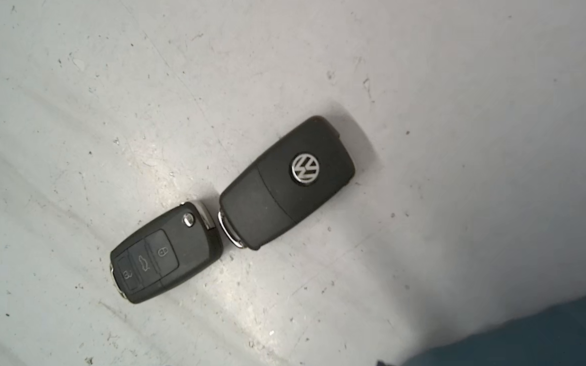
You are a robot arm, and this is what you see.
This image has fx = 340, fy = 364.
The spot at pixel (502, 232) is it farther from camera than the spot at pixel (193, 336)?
No.
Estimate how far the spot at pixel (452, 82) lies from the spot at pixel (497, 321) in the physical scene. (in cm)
9.8
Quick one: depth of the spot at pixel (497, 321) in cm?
15.0
